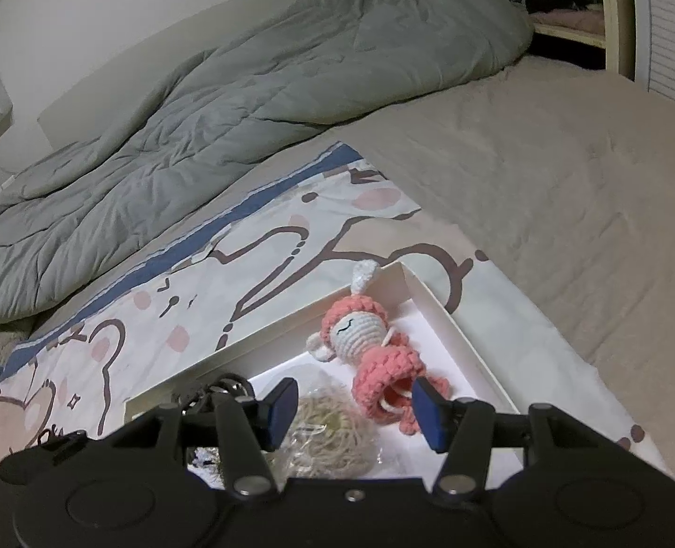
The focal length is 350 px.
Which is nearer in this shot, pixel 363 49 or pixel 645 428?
pixel 645 428

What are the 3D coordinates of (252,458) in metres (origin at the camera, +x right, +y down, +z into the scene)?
(-0.018, 0.037, 0.062)

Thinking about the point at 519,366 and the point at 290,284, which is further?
the point at 290,284

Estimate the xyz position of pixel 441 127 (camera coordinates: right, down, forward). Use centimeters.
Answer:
(17.9, -26.3, 56.3)

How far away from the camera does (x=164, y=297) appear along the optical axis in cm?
46.1

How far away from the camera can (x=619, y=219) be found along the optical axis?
31.2 cm

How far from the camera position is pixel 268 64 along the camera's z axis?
2.531 feet

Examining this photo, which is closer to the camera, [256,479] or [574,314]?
[256,479]

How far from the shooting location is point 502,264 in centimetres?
33.8

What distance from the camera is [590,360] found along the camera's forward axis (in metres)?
0.236

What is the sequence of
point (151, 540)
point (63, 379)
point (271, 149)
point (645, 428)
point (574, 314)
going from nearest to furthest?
1. point (151, 540)
2. point (645, 428)
3. point (574, 314)
4. point (63, 379)
5. point (271, 149)

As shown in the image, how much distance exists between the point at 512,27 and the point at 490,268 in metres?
0.789

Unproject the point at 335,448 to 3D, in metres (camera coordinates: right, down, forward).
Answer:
(-0.002, 0.118, 0.217)

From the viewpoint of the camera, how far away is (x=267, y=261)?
1.424 feet

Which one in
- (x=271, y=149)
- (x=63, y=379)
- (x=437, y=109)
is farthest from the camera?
(x=271, y=149)

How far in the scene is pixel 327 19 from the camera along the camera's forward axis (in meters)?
0.780

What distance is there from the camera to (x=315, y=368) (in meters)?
0.306

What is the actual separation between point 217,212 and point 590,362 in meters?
0.593

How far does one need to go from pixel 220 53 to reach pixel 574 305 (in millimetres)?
995

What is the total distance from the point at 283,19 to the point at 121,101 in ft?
1.830

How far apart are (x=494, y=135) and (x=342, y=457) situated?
52.0 centimetres

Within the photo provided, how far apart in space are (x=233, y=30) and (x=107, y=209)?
27.26 inches

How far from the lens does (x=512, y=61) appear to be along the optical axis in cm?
68.4
